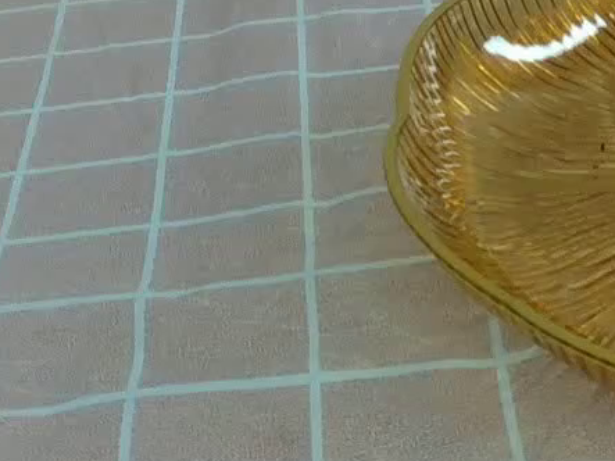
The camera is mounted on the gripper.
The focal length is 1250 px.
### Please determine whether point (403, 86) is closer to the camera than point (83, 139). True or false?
True.

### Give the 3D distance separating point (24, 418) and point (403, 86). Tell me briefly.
Around 14.1 centimetres.

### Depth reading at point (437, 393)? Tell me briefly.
Estimated at 31.0 centimetres.

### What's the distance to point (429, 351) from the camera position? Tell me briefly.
Around 32.2 centimetres.

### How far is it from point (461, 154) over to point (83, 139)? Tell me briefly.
~13.6 centimetres

